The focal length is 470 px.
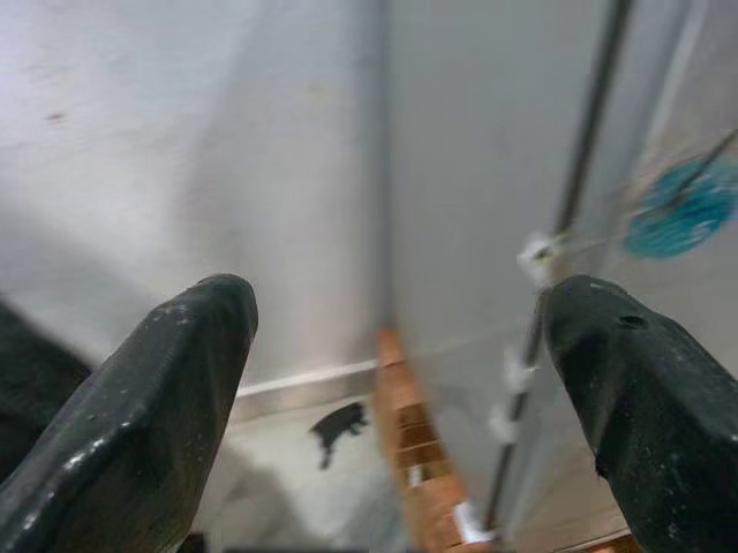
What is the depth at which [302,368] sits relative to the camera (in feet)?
3.231

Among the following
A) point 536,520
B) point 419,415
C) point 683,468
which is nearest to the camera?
point 683,468

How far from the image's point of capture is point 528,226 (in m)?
0.338

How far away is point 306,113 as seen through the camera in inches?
27.89

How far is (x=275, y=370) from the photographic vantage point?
3.181 ft

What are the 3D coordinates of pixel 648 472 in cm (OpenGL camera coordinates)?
(4.0, -2.8, -6.7)

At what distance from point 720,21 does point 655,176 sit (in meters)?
0.071

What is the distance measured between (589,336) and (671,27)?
0.621 feet

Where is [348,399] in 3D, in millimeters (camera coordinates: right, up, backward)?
(-51, -274, -1047)

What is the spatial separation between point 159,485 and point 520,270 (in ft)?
1.093

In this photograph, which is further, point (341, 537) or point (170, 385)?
point (341, 537)

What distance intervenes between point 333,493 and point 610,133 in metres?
0.827

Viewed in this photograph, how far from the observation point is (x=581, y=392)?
86 mm

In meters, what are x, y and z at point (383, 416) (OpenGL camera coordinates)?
(0.023, -0.279, -0.932)

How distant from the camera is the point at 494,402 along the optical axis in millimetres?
473

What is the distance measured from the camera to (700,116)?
8.71 inches

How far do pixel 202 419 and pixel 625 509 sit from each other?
68 millimetres

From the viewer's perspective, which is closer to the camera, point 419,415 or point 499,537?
point 499,537

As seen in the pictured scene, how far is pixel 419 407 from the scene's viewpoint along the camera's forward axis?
807mm

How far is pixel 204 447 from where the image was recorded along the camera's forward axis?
0.075m

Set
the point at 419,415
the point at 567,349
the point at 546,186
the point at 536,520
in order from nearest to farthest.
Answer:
1. the point at 567,349
2. the point at 546,186
3. the point at 536,520
4. the point at 419,415

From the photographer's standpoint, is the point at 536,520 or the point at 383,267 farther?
the point at 383,267

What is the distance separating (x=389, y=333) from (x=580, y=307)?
82.5 cm
